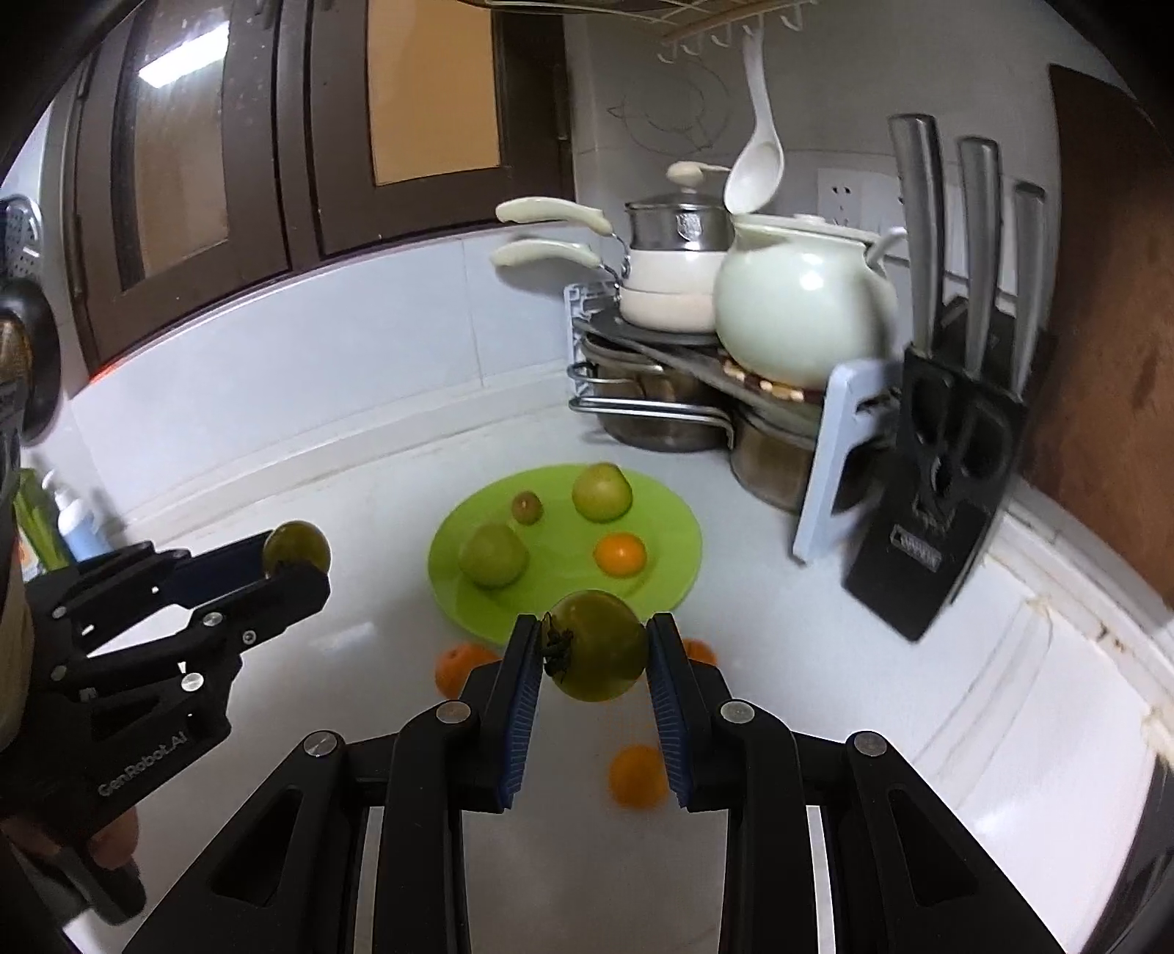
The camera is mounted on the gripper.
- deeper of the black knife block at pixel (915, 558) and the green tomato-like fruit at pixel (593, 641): The black knife block.
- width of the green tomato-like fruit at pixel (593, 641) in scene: 2.8 cm.
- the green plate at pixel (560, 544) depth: 37.8 cm.
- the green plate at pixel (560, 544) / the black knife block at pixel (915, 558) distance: 27.9 cm.
